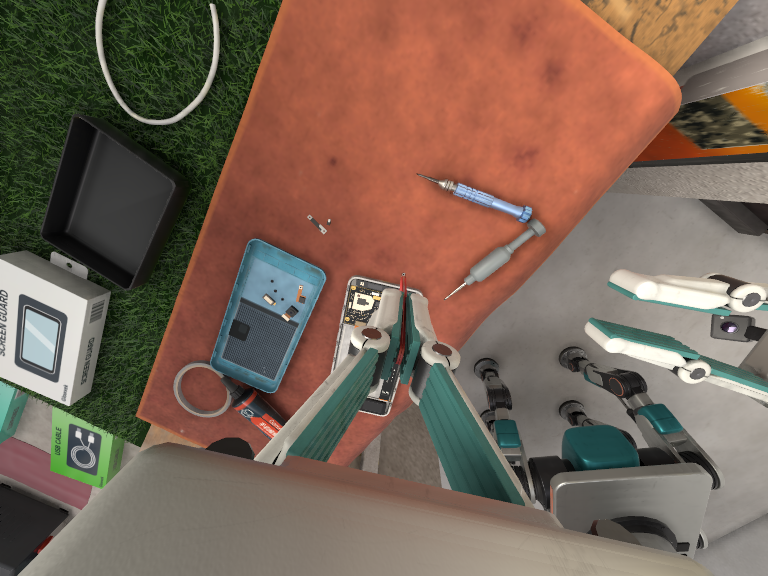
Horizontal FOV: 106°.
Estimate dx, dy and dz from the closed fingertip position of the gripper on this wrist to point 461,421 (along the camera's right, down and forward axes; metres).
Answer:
(0.015, 0.024, -0.079)

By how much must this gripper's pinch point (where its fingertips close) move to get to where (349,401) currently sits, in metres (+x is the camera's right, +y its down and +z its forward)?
(-0.021, 0.018, -0.077)

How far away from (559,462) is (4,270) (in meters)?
1.019

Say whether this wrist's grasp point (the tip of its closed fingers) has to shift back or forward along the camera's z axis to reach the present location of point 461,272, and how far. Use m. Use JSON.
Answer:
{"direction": "forward", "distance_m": 0.088}

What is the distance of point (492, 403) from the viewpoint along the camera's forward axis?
2.857ft

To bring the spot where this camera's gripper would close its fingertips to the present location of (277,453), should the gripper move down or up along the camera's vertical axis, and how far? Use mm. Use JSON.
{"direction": "down", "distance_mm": 23}

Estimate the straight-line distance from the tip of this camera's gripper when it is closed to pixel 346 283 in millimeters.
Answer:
111

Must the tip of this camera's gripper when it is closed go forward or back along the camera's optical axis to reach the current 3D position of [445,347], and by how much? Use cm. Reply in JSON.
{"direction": "back", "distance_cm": 4.5}

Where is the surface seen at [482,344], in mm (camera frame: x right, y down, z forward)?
(386, 221, 1132)

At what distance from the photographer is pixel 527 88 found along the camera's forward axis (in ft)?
0.680

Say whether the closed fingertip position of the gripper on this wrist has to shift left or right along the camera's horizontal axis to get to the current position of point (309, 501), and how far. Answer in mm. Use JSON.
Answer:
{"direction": "left", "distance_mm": 21}

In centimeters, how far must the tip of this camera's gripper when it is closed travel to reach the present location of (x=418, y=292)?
9.5

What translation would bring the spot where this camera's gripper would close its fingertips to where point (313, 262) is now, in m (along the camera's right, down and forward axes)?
(-0.075, -0.042, 0.094)

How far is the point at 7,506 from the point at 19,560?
91 millimetres

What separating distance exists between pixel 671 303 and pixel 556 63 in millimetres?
175

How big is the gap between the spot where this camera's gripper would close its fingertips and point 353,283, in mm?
105

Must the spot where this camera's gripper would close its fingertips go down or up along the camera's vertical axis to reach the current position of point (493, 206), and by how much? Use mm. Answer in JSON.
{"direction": "up", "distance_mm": 83}

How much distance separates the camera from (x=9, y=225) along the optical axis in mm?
276

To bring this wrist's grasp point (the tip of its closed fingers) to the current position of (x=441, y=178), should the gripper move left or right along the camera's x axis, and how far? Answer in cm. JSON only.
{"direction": "right", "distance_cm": 3.6}

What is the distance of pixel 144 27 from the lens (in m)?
0.215
